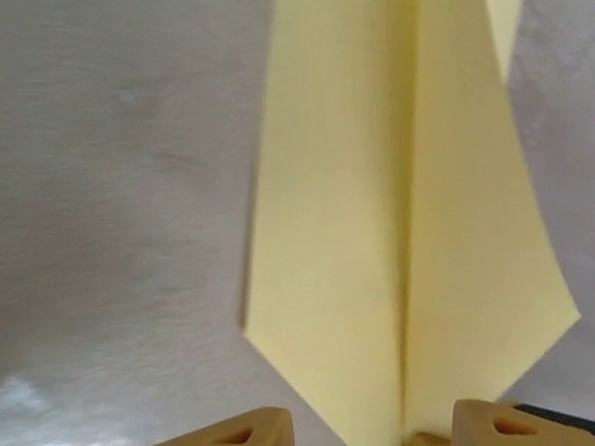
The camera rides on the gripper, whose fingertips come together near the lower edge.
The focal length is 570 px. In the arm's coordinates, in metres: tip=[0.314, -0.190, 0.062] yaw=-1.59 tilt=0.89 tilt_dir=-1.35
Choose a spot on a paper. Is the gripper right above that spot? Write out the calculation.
Paper: pixel (334, 236)
Spot straight below the gripper: (201, 339)
Offset right in the picture ~ 0.041 m
Offset up in the picture ~ 0.015 m
Picture right, in the arm's axes = (cos(yaw), sin(yaw)) = (cos(-1.59), sin(-1.59)) = (-0.019, -1.000)
Picture up, in the arm's axes = (-sin(yaw), cos(yaw)) = (1.000, -0.019)
Move = offset right * picture right + offset up * picture up = 0.041 * (-0.019, -1.000) + 0.015 * (1.000, -0.019) = (0.014, -0.041) m
Target = tip + move = (0.314, -0.190) + (0.014, -0.041) = (0.328, -0.231) m
Distance to move = sqrt(0.014**2 + (-0.041)**2) = 0.043 m
Lined up (within 0.02 m)? 0.043 >= 0.02, so no
